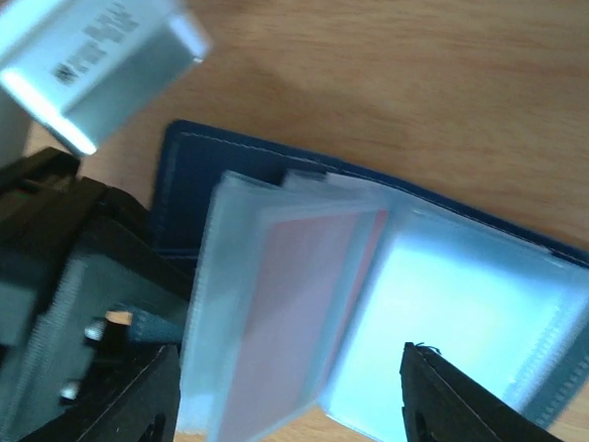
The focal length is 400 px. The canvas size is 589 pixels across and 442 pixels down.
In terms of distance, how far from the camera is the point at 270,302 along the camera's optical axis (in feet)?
0.39

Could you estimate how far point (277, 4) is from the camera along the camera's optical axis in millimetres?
139

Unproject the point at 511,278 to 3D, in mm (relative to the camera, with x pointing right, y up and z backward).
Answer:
(69, -18, -126)

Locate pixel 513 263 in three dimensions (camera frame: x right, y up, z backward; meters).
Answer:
(0.069, -0.014, -0.125)

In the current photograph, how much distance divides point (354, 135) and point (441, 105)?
0.097ft

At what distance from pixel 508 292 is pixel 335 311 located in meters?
0.06

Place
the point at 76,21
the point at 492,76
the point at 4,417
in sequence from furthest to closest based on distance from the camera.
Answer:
the point at 492,76 > the point at 4,417 > the point at 76,21

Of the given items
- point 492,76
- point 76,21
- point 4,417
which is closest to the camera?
point 76,21

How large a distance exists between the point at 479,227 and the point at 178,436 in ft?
0.64

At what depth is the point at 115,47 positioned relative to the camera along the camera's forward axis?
78mm

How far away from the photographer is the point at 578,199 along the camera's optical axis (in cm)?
12.1

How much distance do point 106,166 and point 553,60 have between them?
179 mm

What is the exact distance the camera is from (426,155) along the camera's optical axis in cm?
13.4

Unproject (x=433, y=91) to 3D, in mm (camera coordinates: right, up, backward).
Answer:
(44, 42, -128)

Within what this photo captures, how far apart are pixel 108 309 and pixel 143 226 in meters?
0.03

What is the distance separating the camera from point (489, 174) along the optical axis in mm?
128

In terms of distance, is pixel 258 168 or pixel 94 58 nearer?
pixel 94 58

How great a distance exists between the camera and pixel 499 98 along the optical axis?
12.2 centimetres

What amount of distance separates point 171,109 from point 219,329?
95 millimetres

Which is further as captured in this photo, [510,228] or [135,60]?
[510,228]

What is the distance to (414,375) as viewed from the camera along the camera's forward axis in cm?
8.8

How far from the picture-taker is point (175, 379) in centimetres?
9.5
